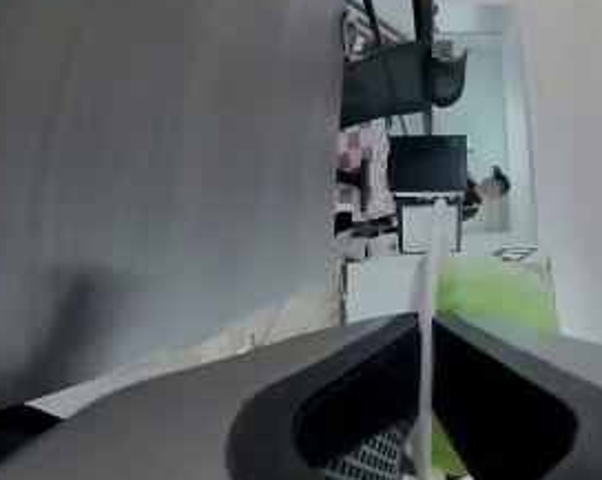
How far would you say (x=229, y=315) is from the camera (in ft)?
1.409

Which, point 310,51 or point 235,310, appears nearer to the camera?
point 235,310

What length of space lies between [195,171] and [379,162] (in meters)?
1.229

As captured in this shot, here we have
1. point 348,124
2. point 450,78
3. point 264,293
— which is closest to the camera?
point 264,293

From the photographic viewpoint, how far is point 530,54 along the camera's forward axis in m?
2.750

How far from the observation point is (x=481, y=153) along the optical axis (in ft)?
11.693

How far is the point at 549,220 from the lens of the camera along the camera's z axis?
9.861ft

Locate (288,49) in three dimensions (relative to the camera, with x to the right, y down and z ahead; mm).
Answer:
(-38, -318, 527)

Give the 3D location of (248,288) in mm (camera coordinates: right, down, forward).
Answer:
(-69, 64, 474)

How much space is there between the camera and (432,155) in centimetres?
159.8

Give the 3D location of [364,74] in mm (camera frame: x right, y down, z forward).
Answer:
(175, -521, 964)

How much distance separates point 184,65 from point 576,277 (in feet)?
13.573

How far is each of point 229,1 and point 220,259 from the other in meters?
0.305

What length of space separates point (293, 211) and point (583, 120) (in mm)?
3787

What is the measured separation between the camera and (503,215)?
151.96 inches

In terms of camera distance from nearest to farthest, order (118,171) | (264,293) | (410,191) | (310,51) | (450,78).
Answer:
(118,171) < (264,293) < (310,51) < (450,78) < (410,191)

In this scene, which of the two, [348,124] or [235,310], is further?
[348,124]

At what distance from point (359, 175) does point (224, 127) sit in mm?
1039

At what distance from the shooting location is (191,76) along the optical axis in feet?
1.079

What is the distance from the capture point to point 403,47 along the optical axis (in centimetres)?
83.9

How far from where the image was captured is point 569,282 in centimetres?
300.8

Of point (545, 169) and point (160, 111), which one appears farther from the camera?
point (545, 169)

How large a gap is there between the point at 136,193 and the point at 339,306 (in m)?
3.210
